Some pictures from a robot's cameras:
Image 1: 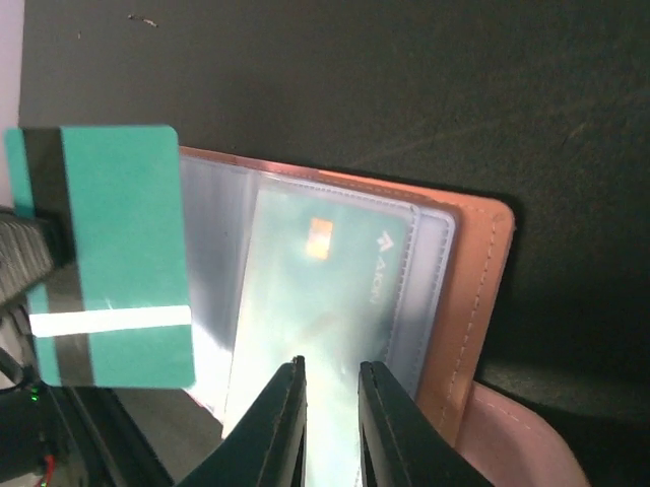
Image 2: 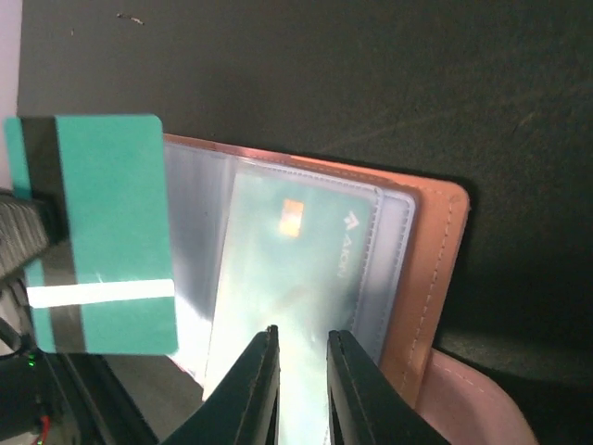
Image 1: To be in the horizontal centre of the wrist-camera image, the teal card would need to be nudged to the right.
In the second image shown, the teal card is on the left.
